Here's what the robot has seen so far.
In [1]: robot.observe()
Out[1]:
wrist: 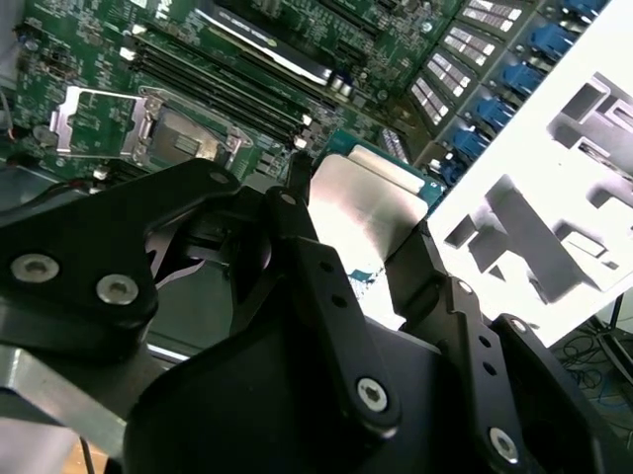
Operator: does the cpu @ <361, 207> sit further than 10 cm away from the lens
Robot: Yes.
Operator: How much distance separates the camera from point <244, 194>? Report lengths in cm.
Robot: 11.7 cm.
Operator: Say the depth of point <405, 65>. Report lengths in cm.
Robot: 30.9 cm.
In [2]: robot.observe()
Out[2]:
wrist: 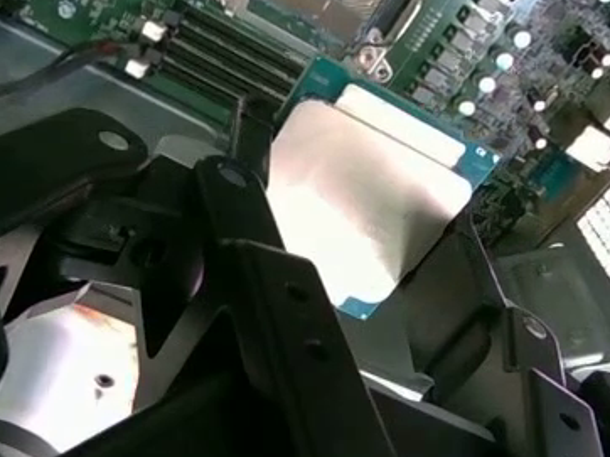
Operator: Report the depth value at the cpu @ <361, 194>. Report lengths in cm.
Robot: 14.5 cm.
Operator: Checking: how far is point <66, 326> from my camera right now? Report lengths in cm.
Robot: 41.0 cm.
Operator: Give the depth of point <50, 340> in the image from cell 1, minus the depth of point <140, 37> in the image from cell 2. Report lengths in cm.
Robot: -24.0 cm.
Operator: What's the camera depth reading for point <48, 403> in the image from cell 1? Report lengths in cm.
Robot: 6.2 cm.
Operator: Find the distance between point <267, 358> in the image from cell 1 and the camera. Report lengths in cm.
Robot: 7.1 cm.
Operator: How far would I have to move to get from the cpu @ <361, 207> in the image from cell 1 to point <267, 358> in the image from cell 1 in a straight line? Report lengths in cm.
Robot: 8.5 cm.
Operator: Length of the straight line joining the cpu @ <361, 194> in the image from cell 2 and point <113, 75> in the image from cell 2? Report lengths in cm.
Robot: 21.6 cm.
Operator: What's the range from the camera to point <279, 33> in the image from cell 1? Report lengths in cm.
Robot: 23.8 cm.
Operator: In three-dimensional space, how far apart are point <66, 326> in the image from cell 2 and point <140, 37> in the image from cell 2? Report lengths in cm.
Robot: 19.8 cm.
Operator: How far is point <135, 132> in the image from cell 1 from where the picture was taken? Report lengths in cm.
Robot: 33.2 cm.
